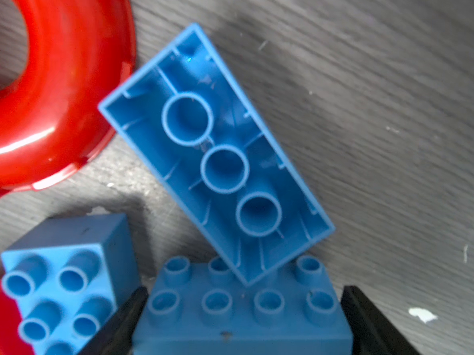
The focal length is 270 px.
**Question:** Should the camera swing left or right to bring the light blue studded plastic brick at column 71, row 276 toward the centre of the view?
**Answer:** left

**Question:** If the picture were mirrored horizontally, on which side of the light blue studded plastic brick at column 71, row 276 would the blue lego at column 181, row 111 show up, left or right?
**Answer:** left

